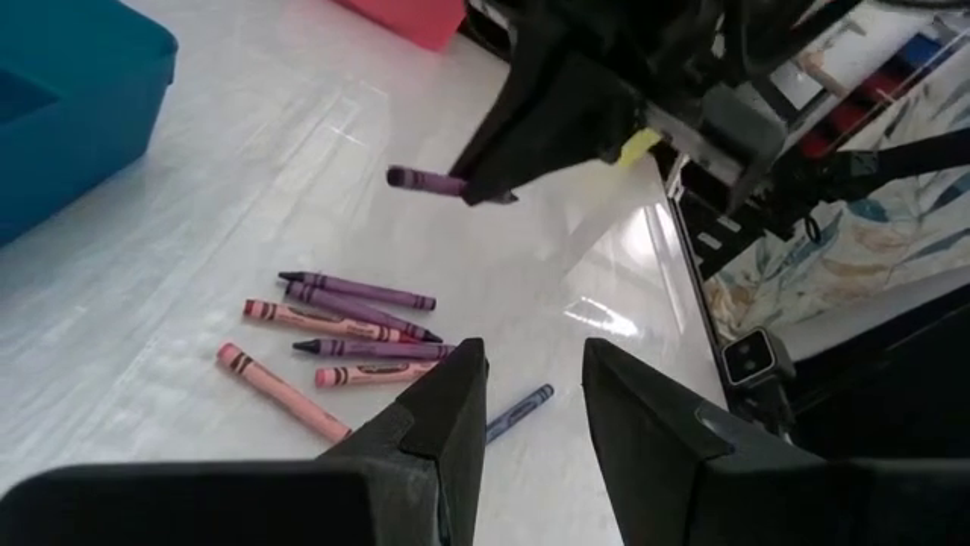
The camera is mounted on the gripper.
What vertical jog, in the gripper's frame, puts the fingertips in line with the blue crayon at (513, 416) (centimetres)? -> 11.5cm down
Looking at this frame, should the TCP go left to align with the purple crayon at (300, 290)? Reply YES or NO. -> YES
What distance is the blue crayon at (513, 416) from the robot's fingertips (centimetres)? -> Around 18.2cm
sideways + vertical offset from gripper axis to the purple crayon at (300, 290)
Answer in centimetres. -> 11.1cm to the left, then 3.9cm down
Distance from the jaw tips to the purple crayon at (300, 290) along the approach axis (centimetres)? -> Around 14.6cm
